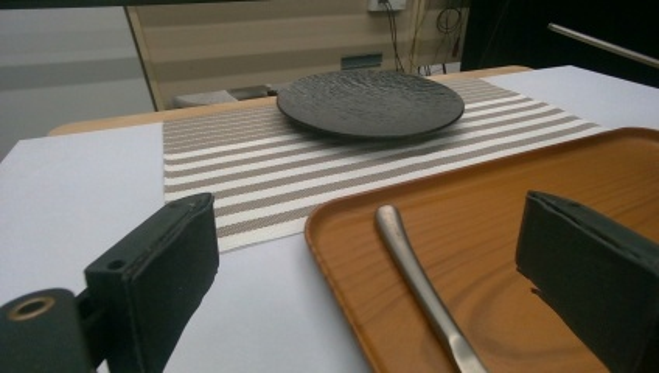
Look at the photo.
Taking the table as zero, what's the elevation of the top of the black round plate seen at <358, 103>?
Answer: ~2.4 cm.
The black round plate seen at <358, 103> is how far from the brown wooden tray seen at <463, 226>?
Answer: ~22.3 cm.
